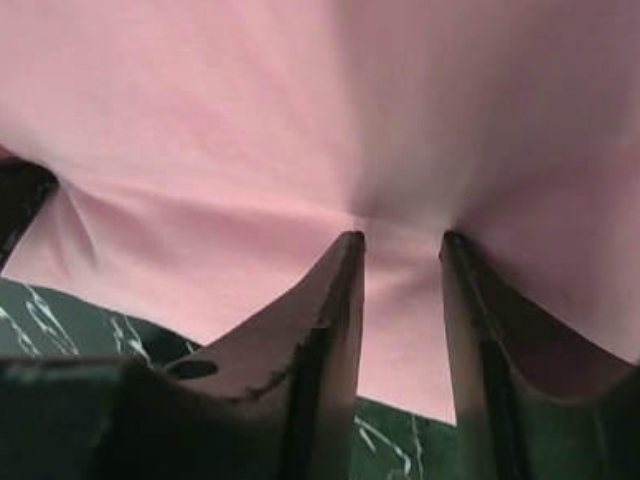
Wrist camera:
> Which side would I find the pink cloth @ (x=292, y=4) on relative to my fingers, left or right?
Left
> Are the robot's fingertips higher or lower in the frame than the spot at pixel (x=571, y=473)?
Higher
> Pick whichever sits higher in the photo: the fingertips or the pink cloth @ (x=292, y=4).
The pink cloth @ (x=292, y=4)
